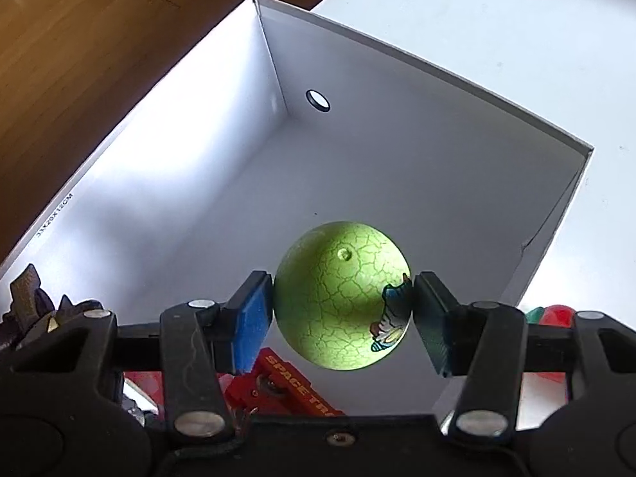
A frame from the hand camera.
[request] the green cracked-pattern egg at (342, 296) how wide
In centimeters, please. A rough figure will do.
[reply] 4 centimeters.
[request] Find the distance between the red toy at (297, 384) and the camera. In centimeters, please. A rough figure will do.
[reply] 23 centimeters.
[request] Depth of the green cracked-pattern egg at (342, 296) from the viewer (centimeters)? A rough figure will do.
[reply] 12 centimeters.
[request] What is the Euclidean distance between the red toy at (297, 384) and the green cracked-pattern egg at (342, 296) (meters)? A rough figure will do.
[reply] 0.14 meters.
